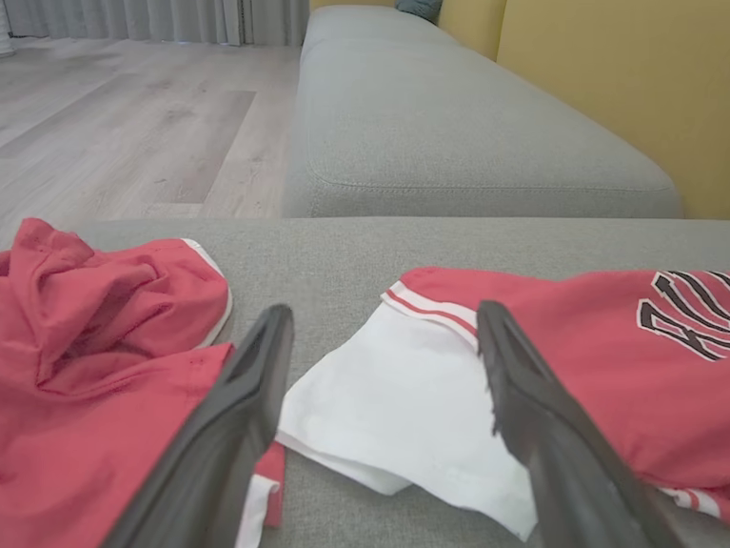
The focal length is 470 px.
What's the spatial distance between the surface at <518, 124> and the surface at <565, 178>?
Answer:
About 0.151 m
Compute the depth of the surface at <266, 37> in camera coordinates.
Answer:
About 3.409 m
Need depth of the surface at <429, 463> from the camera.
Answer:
About 0.195 m
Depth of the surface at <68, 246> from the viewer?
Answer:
About 0.260 m
